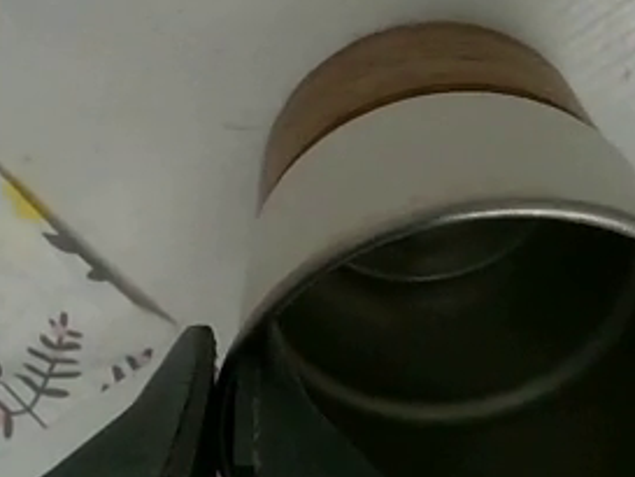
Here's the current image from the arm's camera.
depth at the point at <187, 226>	21.8 centimetres
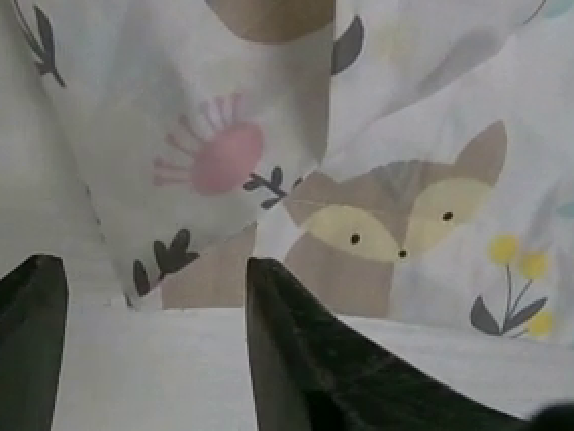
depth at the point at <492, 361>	22.9 centimetres
